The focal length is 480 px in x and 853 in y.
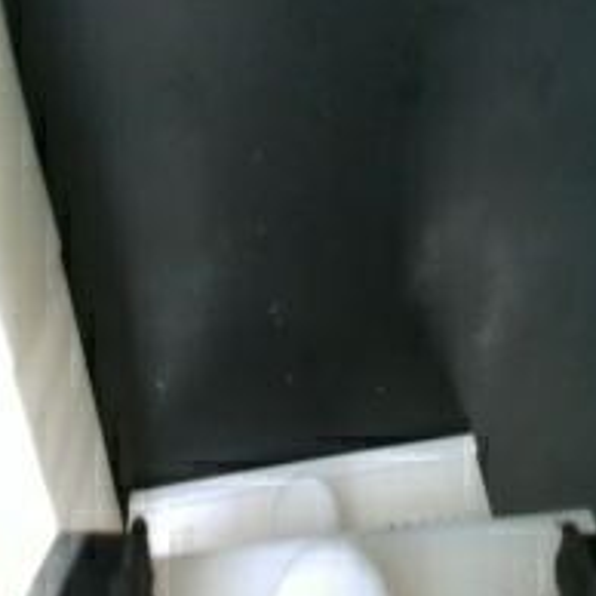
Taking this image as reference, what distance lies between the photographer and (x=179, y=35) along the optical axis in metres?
0.118

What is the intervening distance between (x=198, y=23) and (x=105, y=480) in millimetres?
86

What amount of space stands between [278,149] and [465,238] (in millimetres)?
56

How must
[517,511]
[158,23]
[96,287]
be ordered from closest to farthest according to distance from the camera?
[158,23]
[96,287]
[517,511]

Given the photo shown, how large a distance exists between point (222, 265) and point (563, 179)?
0.317 feet

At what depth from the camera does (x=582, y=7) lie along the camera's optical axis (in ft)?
0.389

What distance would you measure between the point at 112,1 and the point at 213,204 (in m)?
0.036

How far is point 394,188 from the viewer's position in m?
0.132

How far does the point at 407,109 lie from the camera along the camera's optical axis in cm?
12.5

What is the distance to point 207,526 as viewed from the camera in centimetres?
15.6

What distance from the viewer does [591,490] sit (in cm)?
17.2

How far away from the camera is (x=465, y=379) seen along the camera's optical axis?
0.154 metres

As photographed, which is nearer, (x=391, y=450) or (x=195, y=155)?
(x=195, y=155)

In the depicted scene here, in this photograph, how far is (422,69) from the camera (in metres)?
0.122

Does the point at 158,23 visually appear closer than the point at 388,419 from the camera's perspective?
Yes

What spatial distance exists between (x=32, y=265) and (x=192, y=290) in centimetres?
3.9

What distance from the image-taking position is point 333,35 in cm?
11.9

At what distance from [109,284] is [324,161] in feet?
0.206

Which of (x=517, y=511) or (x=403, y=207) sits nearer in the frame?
(x=403, y=207)

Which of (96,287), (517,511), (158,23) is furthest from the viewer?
(517,511)

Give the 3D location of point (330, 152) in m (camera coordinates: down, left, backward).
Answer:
(-0.022, -0.009, -0.128)

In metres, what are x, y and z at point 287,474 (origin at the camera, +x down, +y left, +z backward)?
(0.033, 0.004, -0.159)

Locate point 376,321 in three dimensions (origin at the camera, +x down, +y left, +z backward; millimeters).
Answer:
(4, -24, -145)
